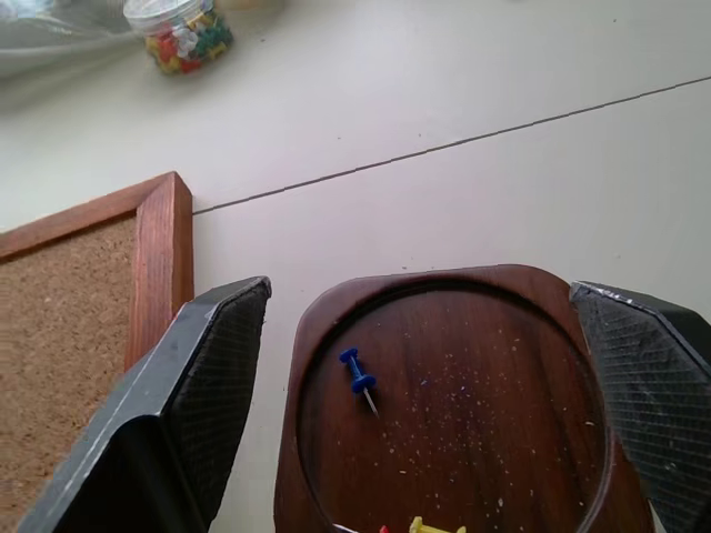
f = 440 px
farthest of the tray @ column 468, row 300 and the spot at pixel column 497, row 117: spot at pixel column 497, row 117
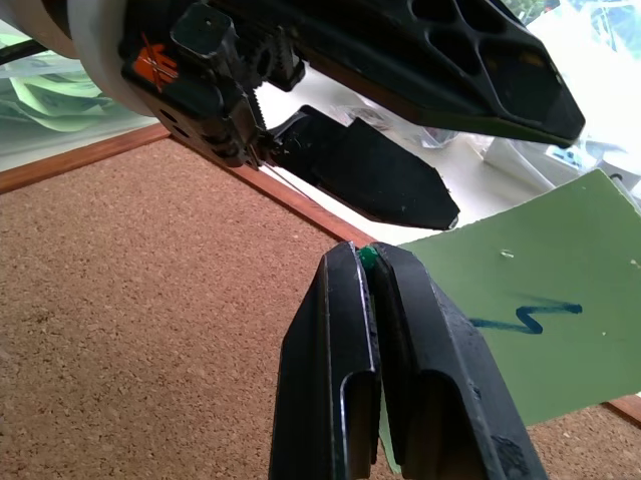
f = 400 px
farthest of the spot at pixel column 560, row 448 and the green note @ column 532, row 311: spot at pixel column 560, row 448
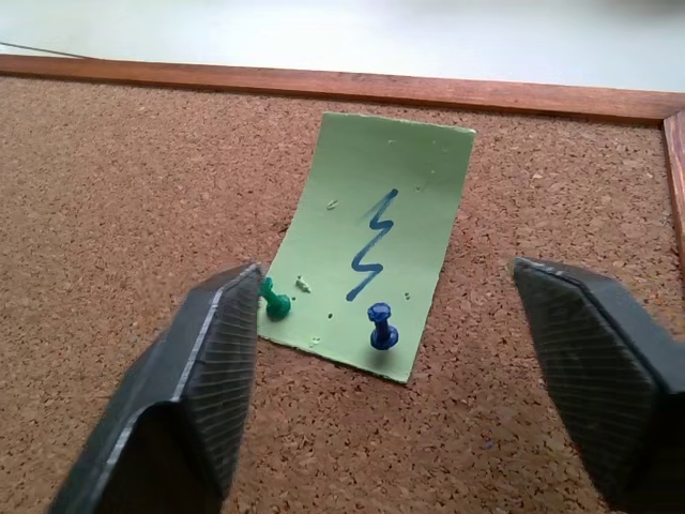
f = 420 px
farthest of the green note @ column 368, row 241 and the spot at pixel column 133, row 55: spot at pixel column 133, row 55
